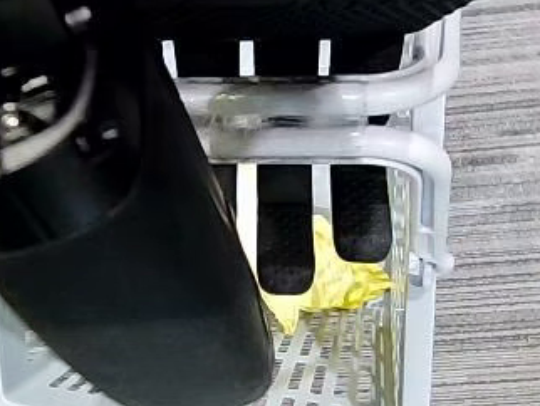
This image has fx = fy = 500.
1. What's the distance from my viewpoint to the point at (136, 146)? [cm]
6.0 cm
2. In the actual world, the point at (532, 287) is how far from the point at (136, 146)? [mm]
647 mm
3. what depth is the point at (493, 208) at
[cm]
63.5 cm
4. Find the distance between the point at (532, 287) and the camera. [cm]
61.1 cm
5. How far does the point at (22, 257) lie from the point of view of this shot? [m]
0.060 m
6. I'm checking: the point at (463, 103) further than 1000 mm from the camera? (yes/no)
No
